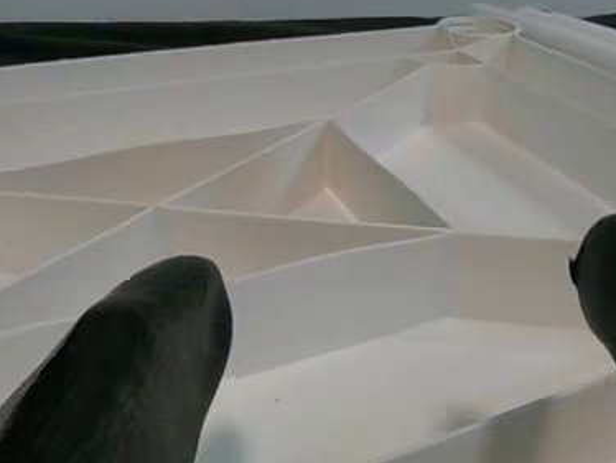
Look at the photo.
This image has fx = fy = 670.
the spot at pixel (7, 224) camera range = 9.0 inches
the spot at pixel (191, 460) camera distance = 3.5 inches
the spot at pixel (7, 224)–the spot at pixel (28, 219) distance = 0.3 inches
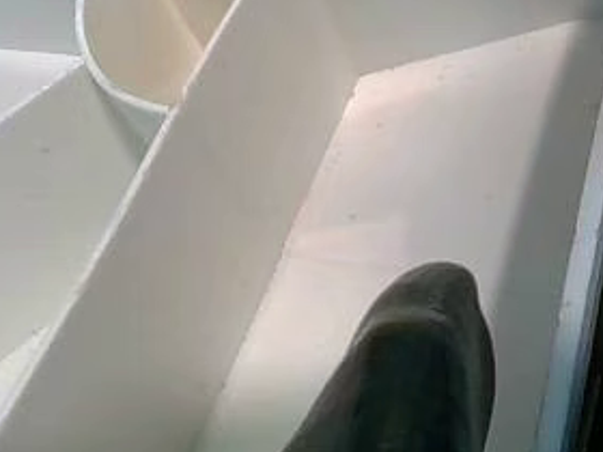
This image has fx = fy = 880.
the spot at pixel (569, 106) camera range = 5.1 inches
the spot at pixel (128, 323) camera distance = 4.7 inches
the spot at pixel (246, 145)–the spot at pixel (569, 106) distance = 2.1 inches
